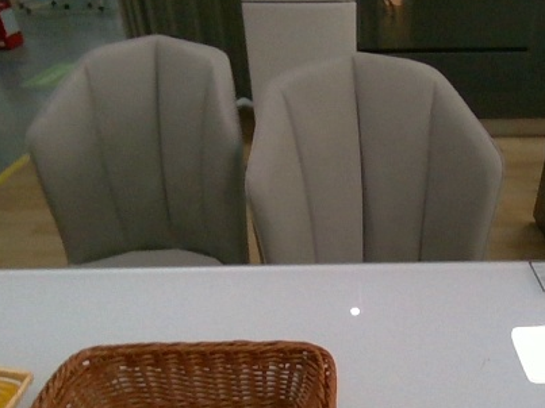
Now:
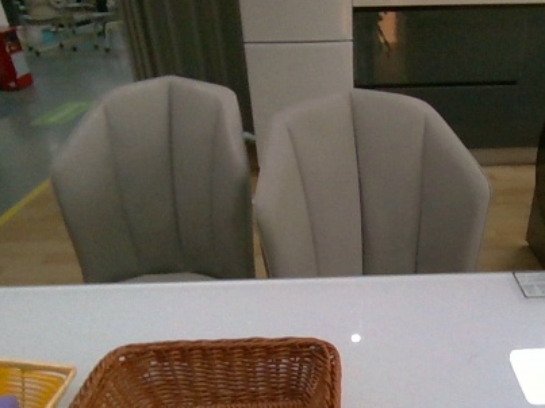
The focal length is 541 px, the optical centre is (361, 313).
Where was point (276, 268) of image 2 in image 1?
[269, 248]
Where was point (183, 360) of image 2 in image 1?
[156, 365]
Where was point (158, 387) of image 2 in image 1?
[129, 394]
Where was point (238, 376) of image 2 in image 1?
[220, 384]
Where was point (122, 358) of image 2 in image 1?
[86, 363]
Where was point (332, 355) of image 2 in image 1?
[326, 364]
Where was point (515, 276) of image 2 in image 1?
[532, 266]
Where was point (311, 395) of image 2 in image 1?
[302, 407]
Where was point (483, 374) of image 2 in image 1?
[497, 381]
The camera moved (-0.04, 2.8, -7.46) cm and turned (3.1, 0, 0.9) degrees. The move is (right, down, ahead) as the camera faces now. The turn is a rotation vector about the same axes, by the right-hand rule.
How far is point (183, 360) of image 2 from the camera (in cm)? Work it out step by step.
Same point in image 1: (156, 365)
Lens distortion: small
With the camera's turn undone = (156, 365) rotated by (-3.1, 0, -0.9) degrees = (156, 398)
Parallax in y = 398 - 360 = 38 px
Pixels from centre = 398 - 313 = 85 px
Depth = (focal length * move down - pixels from centre * move ahead) / parallax = (541 * 2.8 - 85 * (-7.46)) / 38 = (1514.8 - (-634.1)) / 38 = 2148.9 / 38 = 56.6 cm
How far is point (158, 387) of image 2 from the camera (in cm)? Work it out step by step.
Same point in image 1: (129, 394)
Lens distortion: small
With the camera's turn undone = (129, 394) rotated by (-3.1, 0, -0.9) degrees = (128, 428)
Parallax in y = 428 - 387 = 41 px
Pixels from centre = 428 - 313 = 115 px
Depth = (focal length * move down - pixels from centre * move ahead) / parallax = (541 * 2.8 - 115 * (-7.46)) / 41 = (1514.8 - (-857.9)) / 41 = 2372.7 / 41 = 57.9 cm
